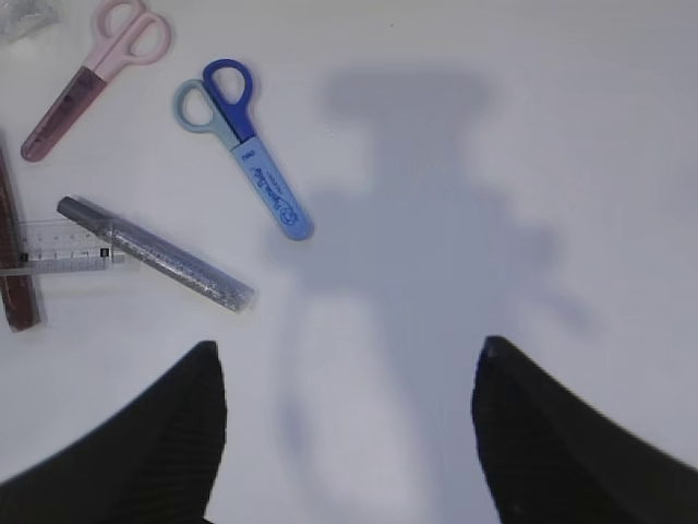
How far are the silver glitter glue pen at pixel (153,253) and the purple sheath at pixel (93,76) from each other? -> Approximately 12.2 cm.
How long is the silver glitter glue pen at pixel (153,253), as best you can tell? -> Approximately 13.1 cm.
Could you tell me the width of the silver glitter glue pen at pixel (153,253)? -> Approximately 1.8 cm.
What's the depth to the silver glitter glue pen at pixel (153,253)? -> Approximately 31.6 cm.
